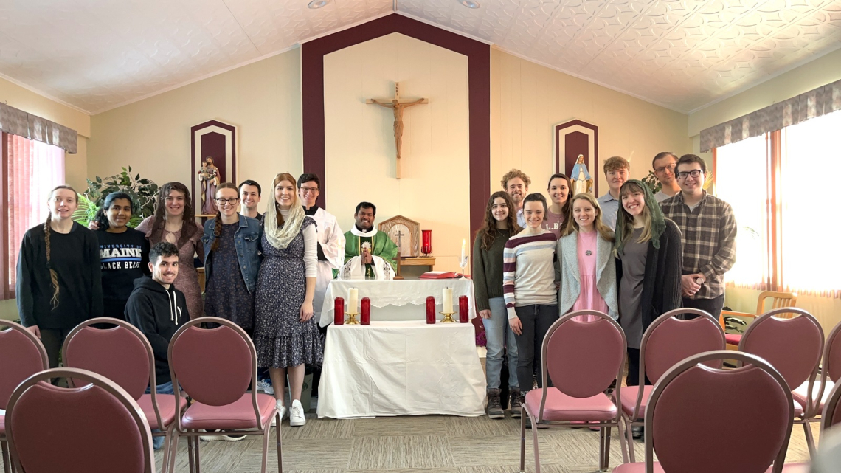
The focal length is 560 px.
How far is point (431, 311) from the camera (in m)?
3.26
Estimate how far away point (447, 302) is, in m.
3.29
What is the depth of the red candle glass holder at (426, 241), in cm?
528.1
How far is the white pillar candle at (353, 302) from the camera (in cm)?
324.0
